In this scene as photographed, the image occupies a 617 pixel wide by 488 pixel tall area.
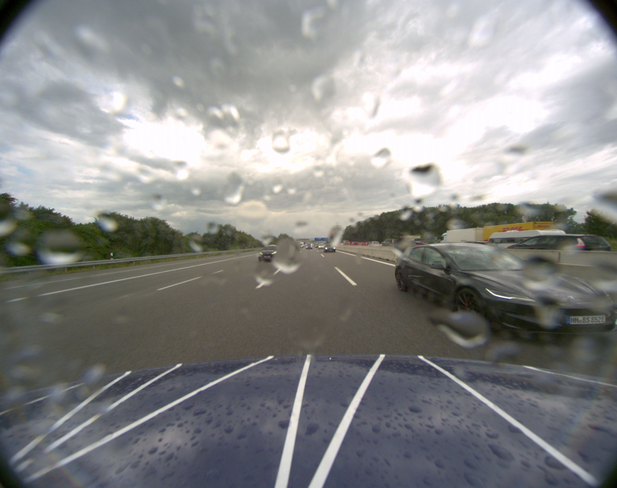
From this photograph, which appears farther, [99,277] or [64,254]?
[64,254]

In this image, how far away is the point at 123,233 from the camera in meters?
35.0

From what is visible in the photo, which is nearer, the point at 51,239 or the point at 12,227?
the point at 12,227

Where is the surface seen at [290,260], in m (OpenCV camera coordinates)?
(-1.94, 1.42, 21.59)

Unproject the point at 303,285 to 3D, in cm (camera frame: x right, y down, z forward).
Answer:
(-24, 157, 862)

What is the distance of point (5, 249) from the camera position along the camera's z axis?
19.8 m

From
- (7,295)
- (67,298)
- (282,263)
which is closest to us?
(67,298)

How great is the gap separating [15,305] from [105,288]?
267cm

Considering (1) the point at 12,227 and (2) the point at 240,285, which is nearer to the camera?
(2) the point at 240,285

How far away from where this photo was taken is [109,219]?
42.3 meters

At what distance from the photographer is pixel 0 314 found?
5.94 metres

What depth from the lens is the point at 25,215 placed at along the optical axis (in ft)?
82.5

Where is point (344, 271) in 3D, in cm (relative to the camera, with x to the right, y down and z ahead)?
(197, 143, 1240)

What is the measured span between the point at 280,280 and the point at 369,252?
1580 cm

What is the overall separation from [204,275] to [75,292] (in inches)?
203

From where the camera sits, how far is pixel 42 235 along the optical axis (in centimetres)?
2319

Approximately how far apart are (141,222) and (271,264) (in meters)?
32.7

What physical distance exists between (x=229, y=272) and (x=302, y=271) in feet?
15.4

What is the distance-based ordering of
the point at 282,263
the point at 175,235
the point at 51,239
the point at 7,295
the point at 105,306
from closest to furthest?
the point at 105,306, the point at 7,295, the point at 282,263, the point at 51,239, the point at 175,235

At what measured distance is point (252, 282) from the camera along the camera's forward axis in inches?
389

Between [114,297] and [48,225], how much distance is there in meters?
28.4

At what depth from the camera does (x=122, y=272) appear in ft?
51.3

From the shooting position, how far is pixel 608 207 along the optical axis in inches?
1643
